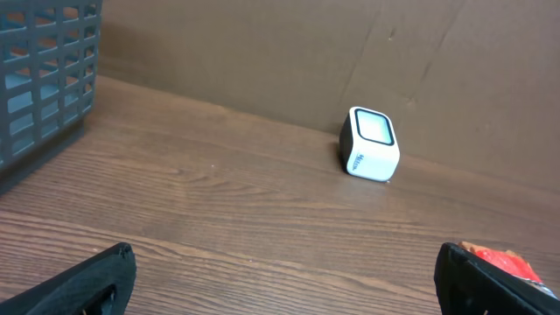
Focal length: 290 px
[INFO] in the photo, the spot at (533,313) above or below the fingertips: below
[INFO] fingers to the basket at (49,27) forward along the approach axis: 214 millimeters
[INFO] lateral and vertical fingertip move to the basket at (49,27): 213 millimeters left, 66 millimeters up
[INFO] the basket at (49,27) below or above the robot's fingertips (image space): above
